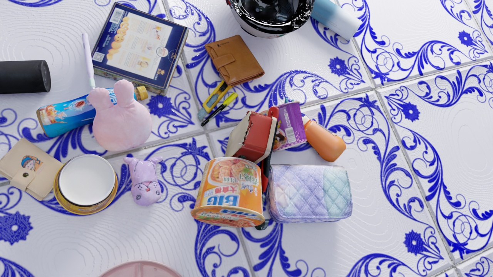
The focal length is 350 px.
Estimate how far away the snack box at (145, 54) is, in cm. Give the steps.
Endpoints: (98, 35), (177, 63)
Actual size ≈ 19.5 cm
Apparent size = √((177 − 98)² + (63 − 35)²) = 84 px
Depth = focal length × actual size / apparent size = 350 × 19.5 / 84 = 81.2 cm
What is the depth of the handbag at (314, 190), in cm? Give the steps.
Endpoints: (267, 193), (351, 193)
Actual size ≈ 19.3 cm
Apparent size = 351 − 267 = 84 px
Depth = focal length × actual size / apparent size = 350 × 19.3 / 84 = 80.4 cm
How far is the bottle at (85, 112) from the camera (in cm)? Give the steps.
Endpoints: (39, 124), (145, 89)
Actual size ≈ 23.7 cm
Apparent size = √((145 − 39)² + (124 − 89)²) = 112 px
Depth = focal length × actual size / apparent size = 350 × 23.7 / 112 = 74.1 cm
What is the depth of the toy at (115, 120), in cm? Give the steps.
Endpoints: (116, 81), (138, 146)
Actual size ≈ 14.0 cm
Apparent size = √((138 − 116)² + (146 − 81)²) = 69 px
Depth = focal length × actual size / apparent size = 350 × 14.0 / 69 = 71.0 cm
